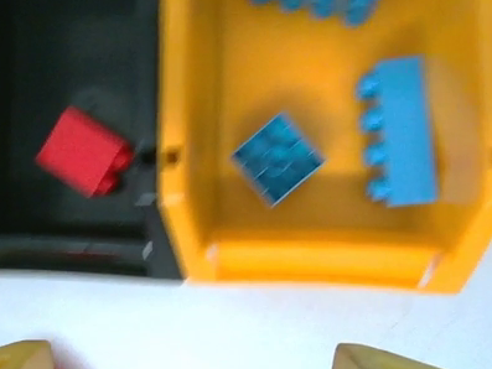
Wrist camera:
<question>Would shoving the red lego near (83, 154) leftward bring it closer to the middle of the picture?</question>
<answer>No</answer>
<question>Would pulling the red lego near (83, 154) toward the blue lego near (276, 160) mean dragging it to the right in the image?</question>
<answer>Yes</answer>
